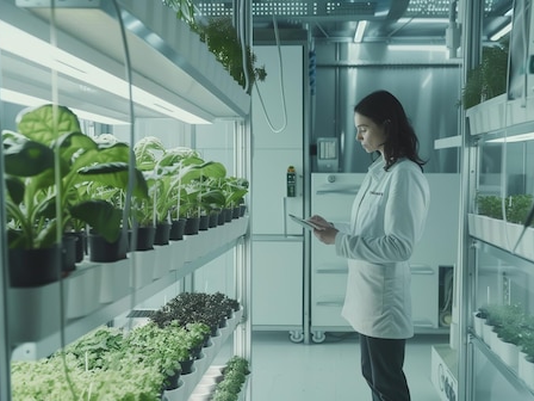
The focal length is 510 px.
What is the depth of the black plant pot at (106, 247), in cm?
99.8
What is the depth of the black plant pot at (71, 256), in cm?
89.4
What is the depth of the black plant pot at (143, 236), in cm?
120.6
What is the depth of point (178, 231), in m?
1.473
